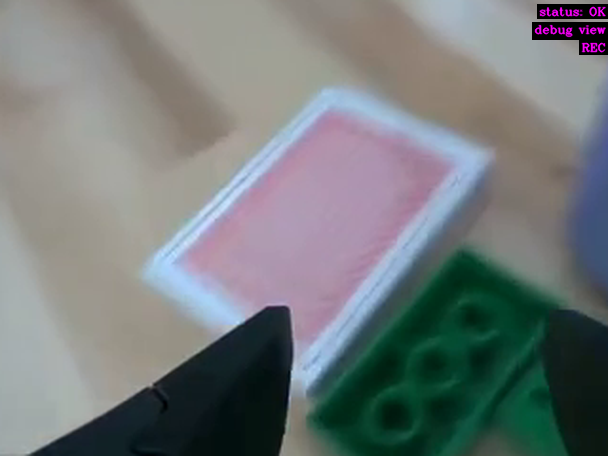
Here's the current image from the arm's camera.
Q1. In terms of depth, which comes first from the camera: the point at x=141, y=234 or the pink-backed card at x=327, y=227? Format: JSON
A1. {"result": "pink-backed card at x=327, y=227"}

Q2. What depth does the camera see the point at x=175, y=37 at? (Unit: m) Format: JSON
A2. {"result_m": 0.281}

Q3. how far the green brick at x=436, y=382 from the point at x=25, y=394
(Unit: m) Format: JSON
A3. {"result_m": 0.124}

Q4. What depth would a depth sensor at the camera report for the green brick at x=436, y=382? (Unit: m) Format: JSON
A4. {"result_m": 0.150}

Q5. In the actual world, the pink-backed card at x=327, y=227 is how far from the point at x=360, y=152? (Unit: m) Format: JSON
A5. {"result_m": 0.029}

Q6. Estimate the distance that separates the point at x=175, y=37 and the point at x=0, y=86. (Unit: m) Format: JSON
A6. {"result_m": 0.079}

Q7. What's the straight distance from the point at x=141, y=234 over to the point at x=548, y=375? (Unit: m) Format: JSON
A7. {"result_m": 0.155}

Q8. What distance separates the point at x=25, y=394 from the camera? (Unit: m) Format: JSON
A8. {"result_m": 0.193}

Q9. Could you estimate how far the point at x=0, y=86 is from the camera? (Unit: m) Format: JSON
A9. {"result_m": 0.283}

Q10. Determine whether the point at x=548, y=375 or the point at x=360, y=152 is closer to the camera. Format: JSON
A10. {"result": "point at x=548, y=375"}

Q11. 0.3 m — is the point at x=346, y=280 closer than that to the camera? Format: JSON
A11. {"result": true}

